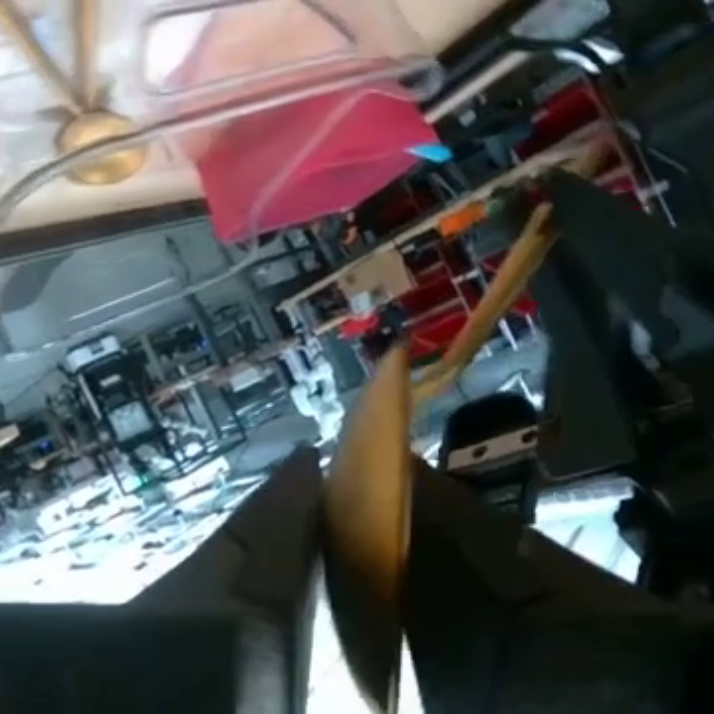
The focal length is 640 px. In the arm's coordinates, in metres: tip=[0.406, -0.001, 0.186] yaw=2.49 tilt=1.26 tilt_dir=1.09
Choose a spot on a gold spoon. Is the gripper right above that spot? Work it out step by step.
Gold spoon: pixel (367, 520)
Spot straight below the gripper: above the picture
Error right in the picture ≈ -0.001 m
Error up in the picture ≈ 0.031 m (measured in the arm's xy plane; from this camera angle, the point appears below the landing spot)
Picture right, in the arm's axes = (cos(yaw), sin(yaw)) = (cos(2.49), sin(2.49)) = (-0.795, 0.606)
Picture up, in the arm's axes = (-sin(yaw), cos(yaw)) = (-0.606, -0.795)
Move = error right * picture right + error up * picture up = -0.001 * (-0.795, 0.606) + 0.031 * (-0.606, -0.795) = (-0.018, -0.025) m
Goal = tip + move = (0.406, -0.001) + (-0.018, -0.025) = (0.388, -0.026) m
Length of the move = sqrt((-0.018)^2 + (-0.025)^2) = 0.031 m
Lined up (within 0.02 m)? 0.031 >= 0.02, so no
